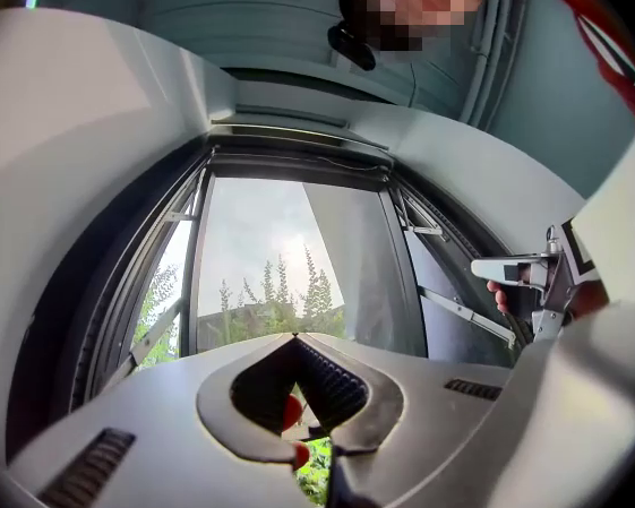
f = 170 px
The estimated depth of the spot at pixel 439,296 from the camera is 0.46 m.
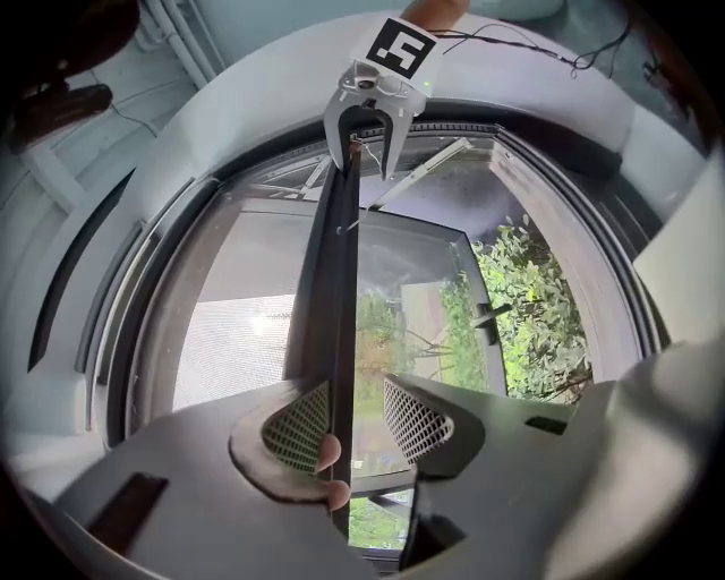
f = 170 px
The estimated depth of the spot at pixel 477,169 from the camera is 0.37 m.
